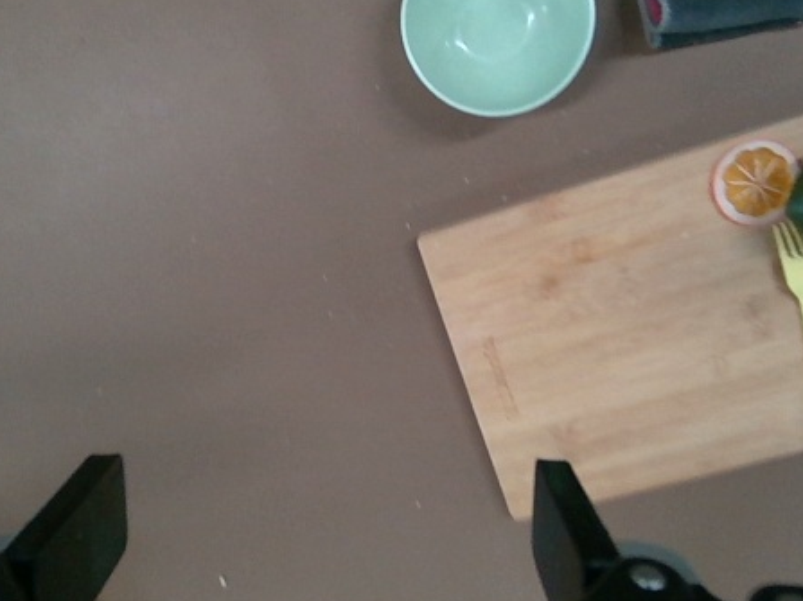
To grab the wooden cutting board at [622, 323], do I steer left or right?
Right.
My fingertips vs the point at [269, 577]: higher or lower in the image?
Higher.
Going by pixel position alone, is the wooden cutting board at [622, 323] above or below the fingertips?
Above.
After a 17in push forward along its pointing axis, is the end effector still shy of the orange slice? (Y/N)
N.
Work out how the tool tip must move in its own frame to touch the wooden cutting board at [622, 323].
Right by 7.4in; down by 2.0in; forward by 13.0in.
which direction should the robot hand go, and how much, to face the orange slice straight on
Right by 10.5in; up by 2.2in.
